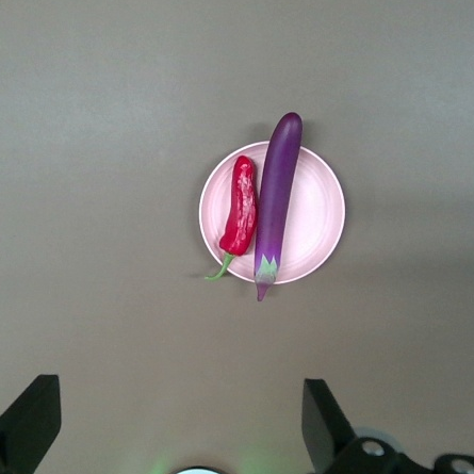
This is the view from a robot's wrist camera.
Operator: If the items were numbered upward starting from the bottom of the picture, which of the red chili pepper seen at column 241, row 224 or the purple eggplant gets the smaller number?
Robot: the red chili pepper
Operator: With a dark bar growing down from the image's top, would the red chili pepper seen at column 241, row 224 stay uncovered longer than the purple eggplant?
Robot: yes
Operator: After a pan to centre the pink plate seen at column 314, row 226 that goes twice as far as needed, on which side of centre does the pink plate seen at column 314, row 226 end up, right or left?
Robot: left
